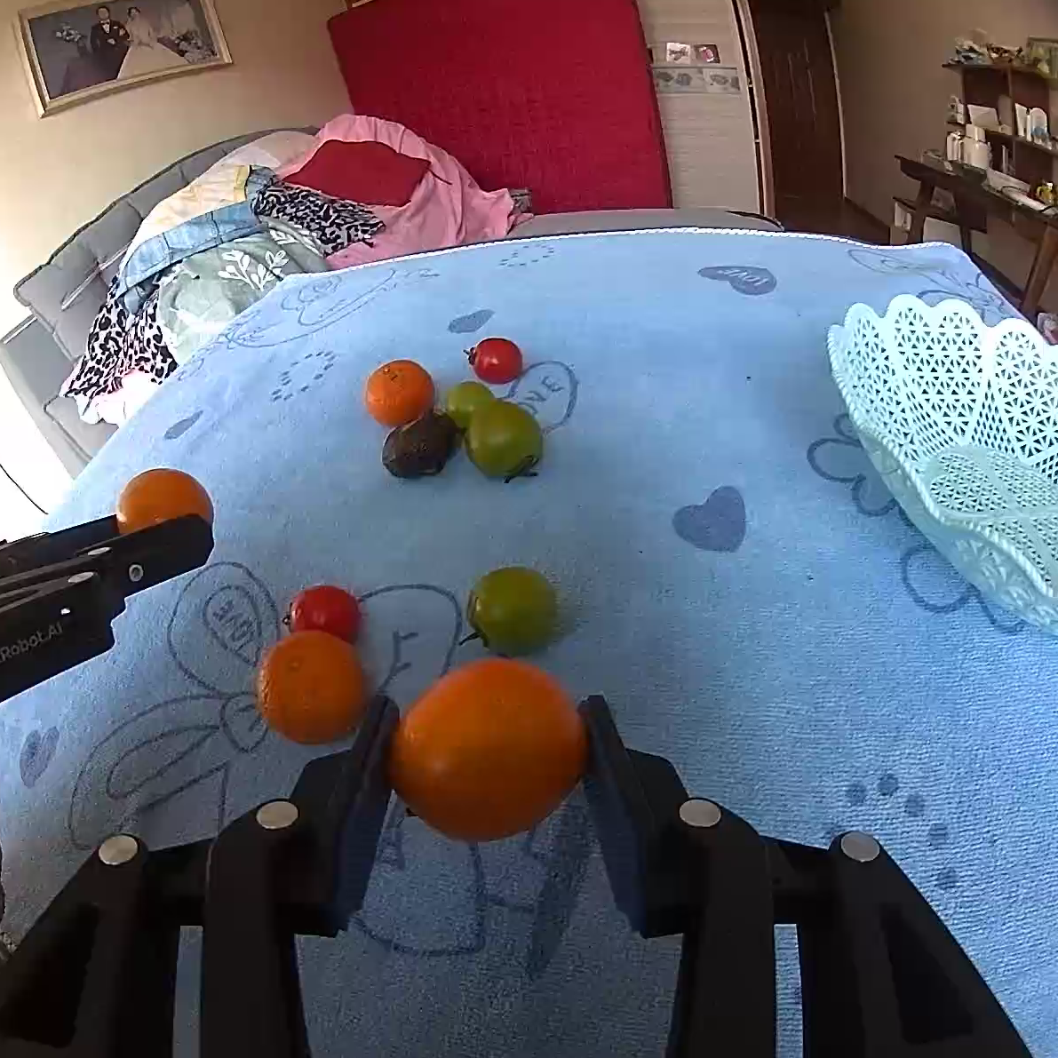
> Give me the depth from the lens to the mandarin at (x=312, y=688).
About 16.7 cm
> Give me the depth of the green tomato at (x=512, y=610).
About 17.7 cm
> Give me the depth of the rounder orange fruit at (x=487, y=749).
About 9.8 cm
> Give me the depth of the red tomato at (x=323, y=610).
About 19.8 cm
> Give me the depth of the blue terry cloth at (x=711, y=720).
About 15.7 cm
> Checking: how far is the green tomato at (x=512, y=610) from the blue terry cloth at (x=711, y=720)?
About 7.4 cm
